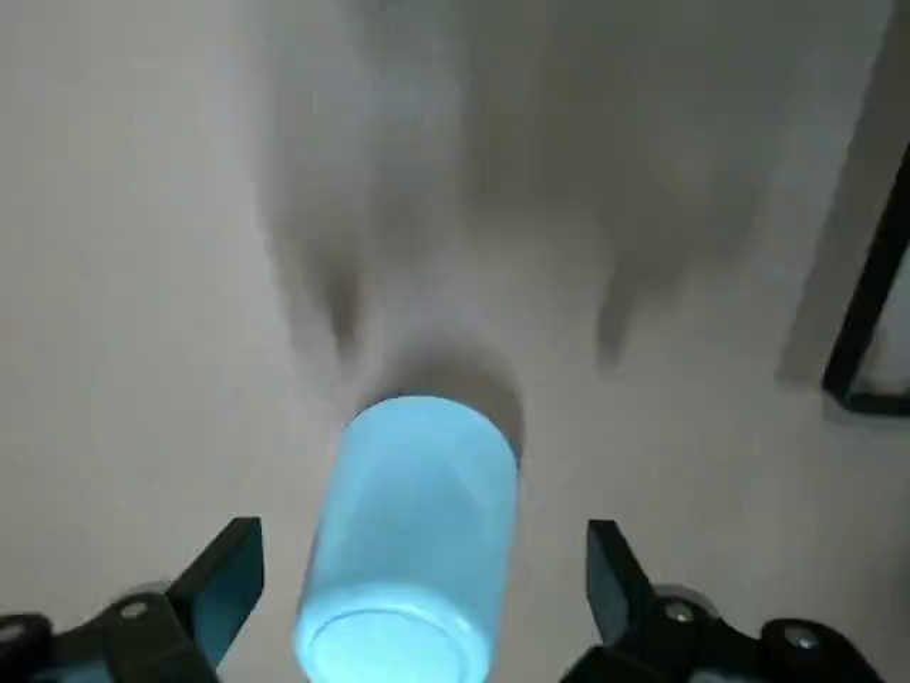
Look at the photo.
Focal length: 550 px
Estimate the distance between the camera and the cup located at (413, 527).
6 inches

